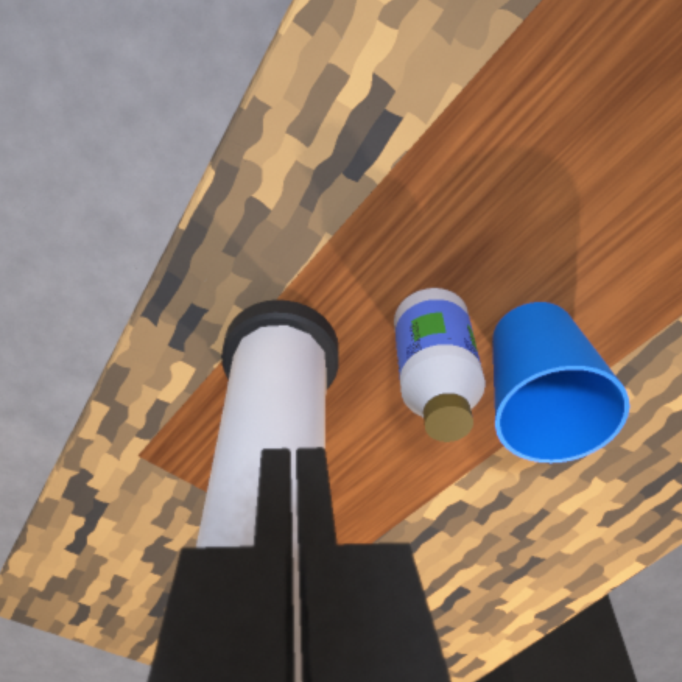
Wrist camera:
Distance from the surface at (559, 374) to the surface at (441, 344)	0.13 meters
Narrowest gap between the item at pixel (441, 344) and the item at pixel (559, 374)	0.01 meters
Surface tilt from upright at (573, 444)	8 degrees
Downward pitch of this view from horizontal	55 degrees
